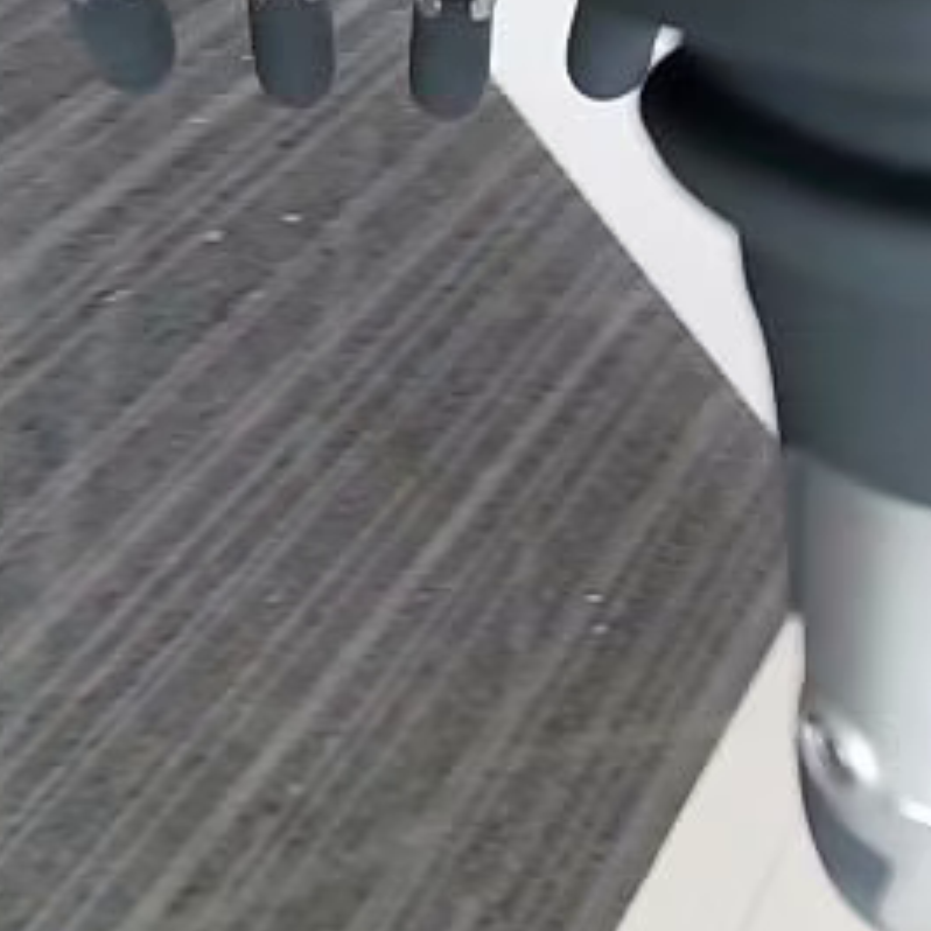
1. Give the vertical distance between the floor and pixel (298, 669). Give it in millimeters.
It's 0 mm up.
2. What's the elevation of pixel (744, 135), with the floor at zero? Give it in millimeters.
It's 611 mm up.
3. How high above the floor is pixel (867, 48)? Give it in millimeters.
It's 621 mm up.
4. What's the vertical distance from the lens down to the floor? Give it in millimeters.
The camera is at 651 mm.
